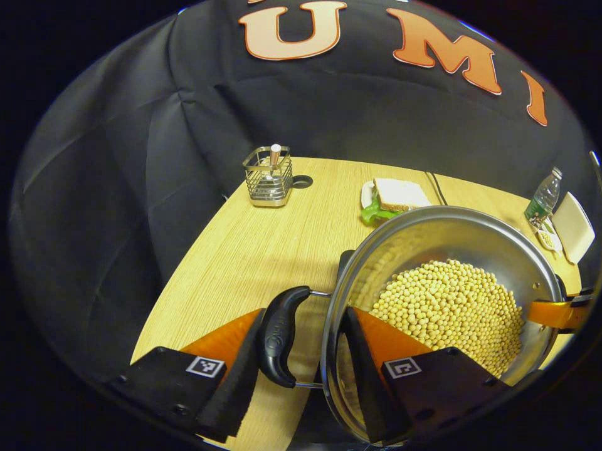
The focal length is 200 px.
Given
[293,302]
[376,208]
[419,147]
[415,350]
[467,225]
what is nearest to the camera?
[415,350]

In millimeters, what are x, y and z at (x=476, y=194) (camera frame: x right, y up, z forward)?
(531, 111, 427)

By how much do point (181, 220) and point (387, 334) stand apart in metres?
0.735

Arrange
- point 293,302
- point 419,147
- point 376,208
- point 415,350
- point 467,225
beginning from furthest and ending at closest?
1. point 419,147
2. point 376,208
3. point 467,225
4. point 293,302
5. point 415,350

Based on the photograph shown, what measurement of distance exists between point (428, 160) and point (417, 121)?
0.481ft

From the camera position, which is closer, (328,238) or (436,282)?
(436,282)

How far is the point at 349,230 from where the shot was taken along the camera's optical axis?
363mm

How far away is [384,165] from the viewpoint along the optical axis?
566mm

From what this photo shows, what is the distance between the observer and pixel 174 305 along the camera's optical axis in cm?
25.8

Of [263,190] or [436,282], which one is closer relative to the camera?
[436,282]

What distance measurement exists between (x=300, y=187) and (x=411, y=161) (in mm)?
363

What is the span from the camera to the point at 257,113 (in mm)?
528

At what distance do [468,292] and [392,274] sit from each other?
0.327 feet

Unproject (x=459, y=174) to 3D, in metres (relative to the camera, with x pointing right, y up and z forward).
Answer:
(0.513, 0.192, 0.477)

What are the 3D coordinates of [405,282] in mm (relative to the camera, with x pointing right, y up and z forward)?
(114, -71, 191)

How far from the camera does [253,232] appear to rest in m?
0.380

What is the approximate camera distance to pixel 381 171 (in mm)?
530

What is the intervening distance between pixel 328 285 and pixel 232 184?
0.615 metres

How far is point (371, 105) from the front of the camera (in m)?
0.415

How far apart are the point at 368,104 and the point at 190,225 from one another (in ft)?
2.434

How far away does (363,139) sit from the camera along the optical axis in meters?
0.515

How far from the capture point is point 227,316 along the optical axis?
24.9cm

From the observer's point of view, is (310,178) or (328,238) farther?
(310,178)
